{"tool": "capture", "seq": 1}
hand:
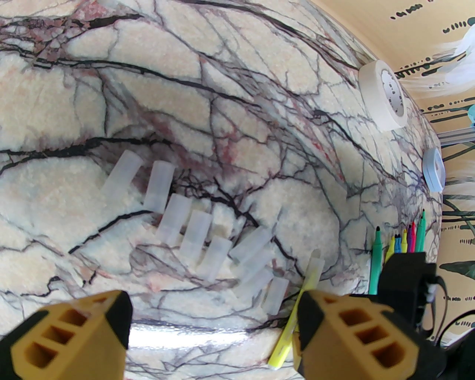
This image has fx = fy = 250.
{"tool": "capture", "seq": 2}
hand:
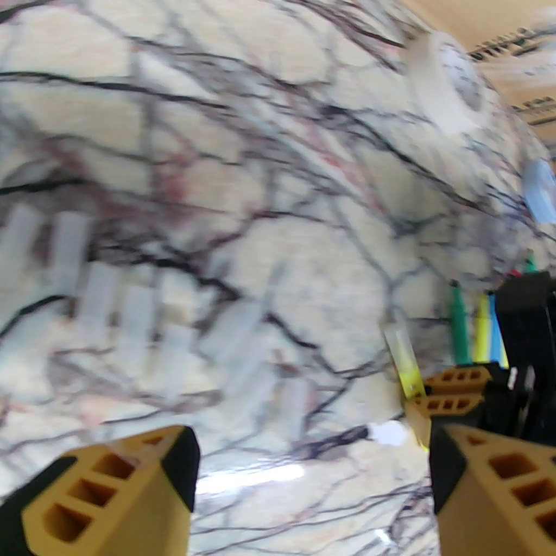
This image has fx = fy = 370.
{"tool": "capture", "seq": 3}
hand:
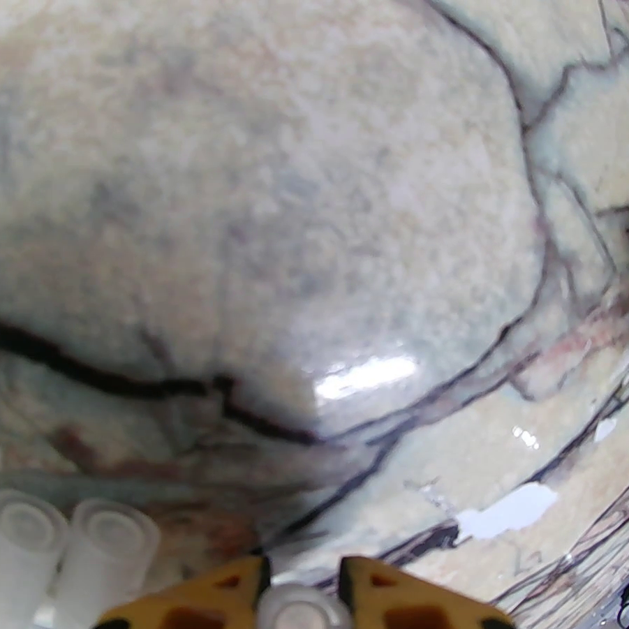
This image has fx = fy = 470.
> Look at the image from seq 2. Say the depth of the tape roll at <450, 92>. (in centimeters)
28.6 centimetres
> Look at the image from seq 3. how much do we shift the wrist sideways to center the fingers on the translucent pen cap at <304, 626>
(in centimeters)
right 0.4 centimetres
